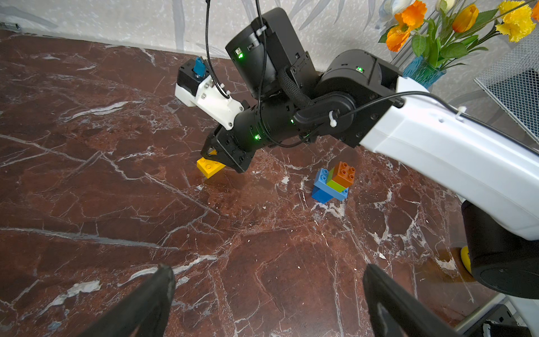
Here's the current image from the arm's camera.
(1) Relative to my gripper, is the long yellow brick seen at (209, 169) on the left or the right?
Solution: My answer: left.
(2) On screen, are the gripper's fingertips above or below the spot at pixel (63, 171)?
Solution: In the frame, the gripper's fingertips are below the spot at pixel (63, 171).
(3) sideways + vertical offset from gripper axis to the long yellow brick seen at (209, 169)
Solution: Shift 10.6 cm left and 6.9 cm down.
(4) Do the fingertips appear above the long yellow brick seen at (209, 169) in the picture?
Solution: No.
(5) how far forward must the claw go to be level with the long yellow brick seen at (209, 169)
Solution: Around 24.1 cm forward.
